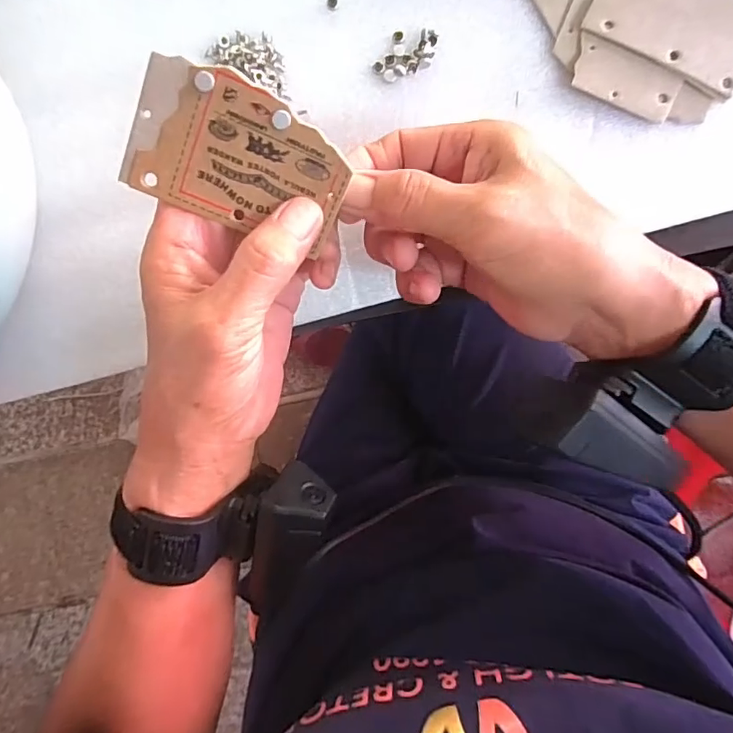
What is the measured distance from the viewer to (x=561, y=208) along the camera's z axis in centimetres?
18.4

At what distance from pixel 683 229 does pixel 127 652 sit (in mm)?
342

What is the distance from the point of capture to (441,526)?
14.68 inches

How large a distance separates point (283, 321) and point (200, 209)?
0.226 feet

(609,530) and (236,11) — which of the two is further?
(609,530)

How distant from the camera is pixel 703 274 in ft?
0.645

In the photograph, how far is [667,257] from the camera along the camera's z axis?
196 mm

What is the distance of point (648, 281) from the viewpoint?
0.618 feet

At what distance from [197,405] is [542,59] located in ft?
0.803

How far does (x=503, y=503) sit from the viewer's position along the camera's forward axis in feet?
1.237

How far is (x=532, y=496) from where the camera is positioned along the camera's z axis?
0.392 metres

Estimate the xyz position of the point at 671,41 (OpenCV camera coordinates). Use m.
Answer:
(0.154, -0.165, 0.249)

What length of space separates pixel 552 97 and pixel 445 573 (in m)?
0.284

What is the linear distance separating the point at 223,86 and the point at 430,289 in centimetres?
11.0

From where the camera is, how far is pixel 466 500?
0.380m

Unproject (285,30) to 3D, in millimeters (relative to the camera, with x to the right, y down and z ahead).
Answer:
(-45, -187, 268)

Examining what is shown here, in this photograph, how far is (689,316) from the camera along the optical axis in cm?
19.2

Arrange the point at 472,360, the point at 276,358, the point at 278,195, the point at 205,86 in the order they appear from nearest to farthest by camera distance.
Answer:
the point at 205,86
the point at 278,195
the point at 276,358
the point at 472,360

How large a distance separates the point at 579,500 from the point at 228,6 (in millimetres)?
405

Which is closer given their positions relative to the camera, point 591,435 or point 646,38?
point 591,435

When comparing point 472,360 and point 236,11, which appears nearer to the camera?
point 236,11

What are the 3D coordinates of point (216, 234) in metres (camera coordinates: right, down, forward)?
(-0.064, -0.056, 0.213)

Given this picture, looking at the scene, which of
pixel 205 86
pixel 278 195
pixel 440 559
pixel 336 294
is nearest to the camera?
pixel 205 86
